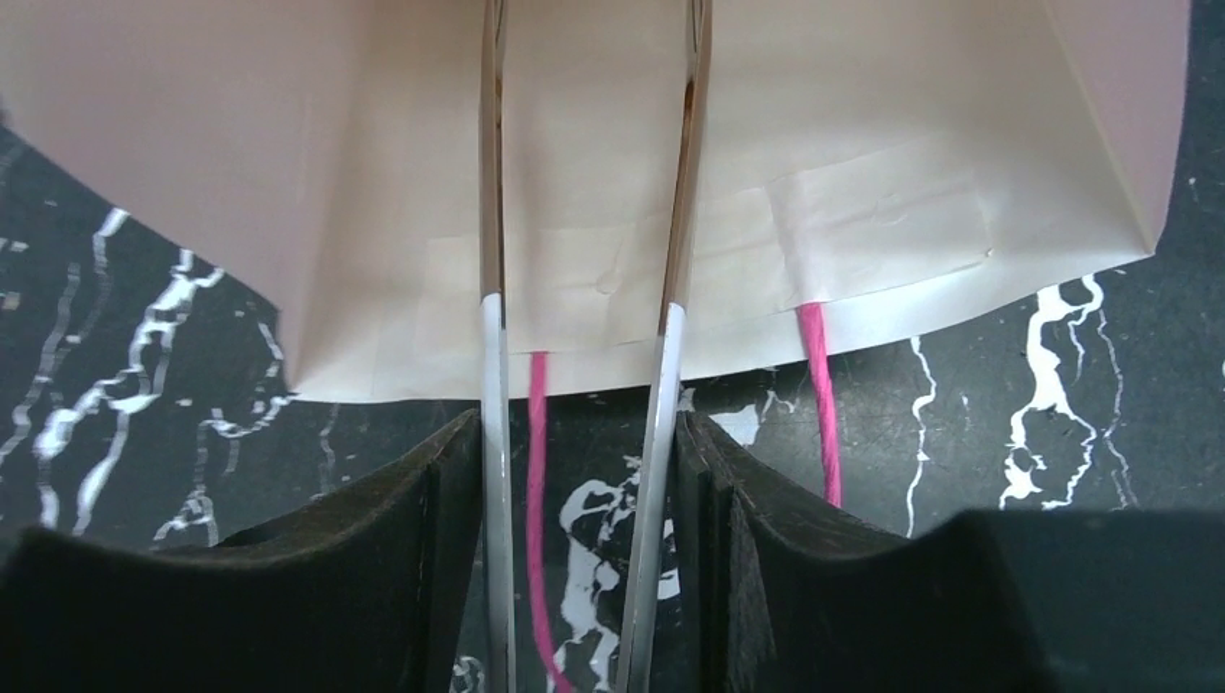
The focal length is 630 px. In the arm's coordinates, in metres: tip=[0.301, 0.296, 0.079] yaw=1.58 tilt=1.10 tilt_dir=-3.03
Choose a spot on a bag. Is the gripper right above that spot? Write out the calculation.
Bag: pixel (866, 169)
Spot straight below the gripper: (621, 442)
Gap right in the picture ≈ 0.071 m
Gap up in the picture ≈ 0.059 m
Picture right, in the arm's axes = (cos(yaw), sin(yaw)) = (cos(1.58), sin(1.58)) = (-0.009, 1.000)
Picture up, in the arm's axes = (-sin(yaw), cos(yaw)) = (-1.000, -0.009)
Move = gap right × picture right + gap up × picture up = 0.071 × (-0.009, 1.000) + 0.059 × (-1.000, -0.009) = (-0.060, 0.070) m
Target = tip + move = (0.301, 0.296) + (-0.060, 0.070) = (0.241, 0.366) m
Distance to move = √((-0.060)² + 0.070²) = 0.092 m
Lined up (within 0.02 m)? 0.092 ≥ 0.02, so no
